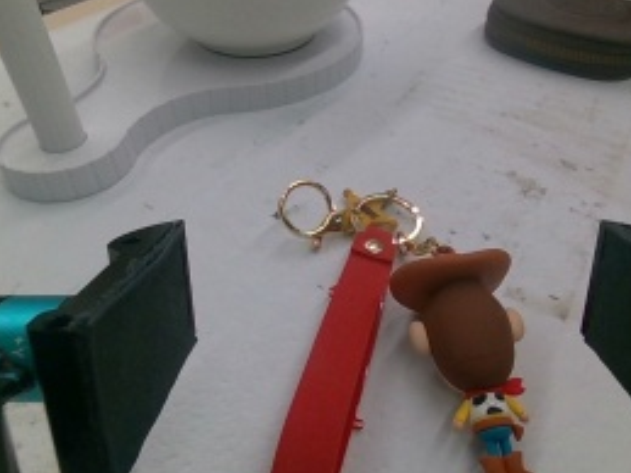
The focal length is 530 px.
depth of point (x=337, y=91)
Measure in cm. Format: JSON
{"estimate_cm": 31.7}
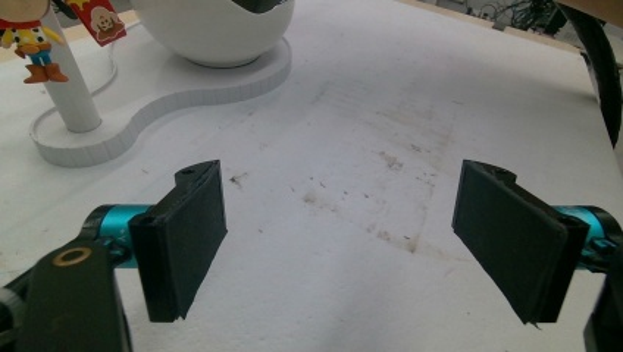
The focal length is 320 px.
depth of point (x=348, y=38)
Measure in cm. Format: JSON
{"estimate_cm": 41.8}
